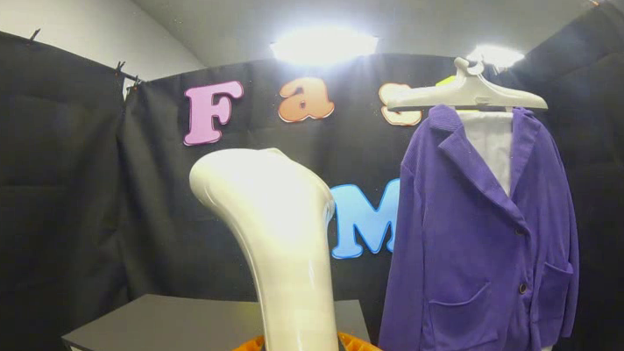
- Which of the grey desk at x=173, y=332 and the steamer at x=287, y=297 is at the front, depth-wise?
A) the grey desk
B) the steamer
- B
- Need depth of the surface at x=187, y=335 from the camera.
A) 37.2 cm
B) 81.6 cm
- A
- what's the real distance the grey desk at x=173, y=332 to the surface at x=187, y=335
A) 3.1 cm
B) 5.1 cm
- A
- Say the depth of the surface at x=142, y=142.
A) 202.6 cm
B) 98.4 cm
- B
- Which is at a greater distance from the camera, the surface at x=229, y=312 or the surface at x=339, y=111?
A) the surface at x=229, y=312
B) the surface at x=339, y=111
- B
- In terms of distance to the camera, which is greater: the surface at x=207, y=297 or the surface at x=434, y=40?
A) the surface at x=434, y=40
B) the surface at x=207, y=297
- A
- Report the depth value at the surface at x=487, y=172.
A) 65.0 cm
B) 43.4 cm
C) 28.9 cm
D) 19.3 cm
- B
